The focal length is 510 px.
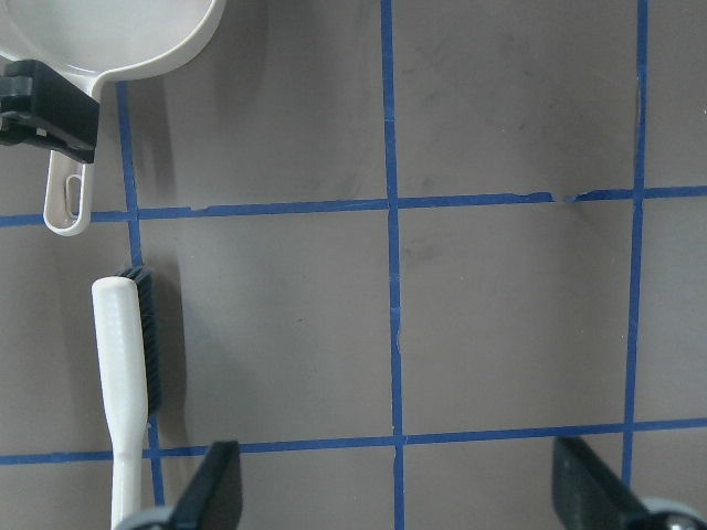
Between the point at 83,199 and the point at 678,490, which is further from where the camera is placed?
the point at 678,490

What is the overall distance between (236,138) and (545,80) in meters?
0.290

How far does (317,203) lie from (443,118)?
14.1 cm

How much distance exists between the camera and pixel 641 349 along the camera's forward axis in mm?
513

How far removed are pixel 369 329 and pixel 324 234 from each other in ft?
0.338

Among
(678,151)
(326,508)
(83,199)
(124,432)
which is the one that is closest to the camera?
(83,199)

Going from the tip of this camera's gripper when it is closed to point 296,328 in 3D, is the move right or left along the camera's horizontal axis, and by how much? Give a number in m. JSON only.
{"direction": "left", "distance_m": 0.073}

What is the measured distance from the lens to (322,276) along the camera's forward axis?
0.492 meters

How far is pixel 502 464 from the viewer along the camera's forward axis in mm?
525

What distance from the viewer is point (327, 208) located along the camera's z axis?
48.3cm

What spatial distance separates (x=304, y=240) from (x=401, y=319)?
122 mm

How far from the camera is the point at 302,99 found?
1.534ft

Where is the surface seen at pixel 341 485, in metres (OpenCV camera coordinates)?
(-0.018, 0.230, 0.523)

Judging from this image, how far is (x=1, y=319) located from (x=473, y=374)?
0.462 metres

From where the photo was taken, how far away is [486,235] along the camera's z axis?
49.1 centimetres

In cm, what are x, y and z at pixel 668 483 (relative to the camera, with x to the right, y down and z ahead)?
(32.6, 23.4, 53.5)

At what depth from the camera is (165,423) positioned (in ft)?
1.667

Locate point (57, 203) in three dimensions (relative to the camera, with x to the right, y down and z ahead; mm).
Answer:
(-243, -46, 409)

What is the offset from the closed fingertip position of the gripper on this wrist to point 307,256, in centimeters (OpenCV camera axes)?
(-6.1, -6.5, 32.9)

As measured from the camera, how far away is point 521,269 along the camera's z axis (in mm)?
497

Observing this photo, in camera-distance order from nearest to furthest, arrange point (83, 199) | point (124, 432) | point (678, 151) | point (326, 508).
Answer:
point (83, 199)
point (124, 432)
point (678, 151)
point (326, 508)

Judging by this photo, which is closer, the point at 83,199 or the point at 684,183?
the point at 83,199

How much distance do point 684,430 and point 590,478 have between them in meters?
0.508

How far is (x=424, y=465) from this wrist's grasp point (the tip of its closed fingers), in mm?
397

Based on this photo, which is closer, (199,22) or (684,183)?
(199,22)

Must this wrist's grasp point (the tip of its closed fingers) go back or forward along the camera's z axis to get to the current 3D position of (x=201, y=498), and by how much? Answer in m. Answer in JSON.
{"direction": "back", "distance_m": 0.047}

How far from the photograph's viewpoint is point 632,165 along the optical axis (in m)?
0.486
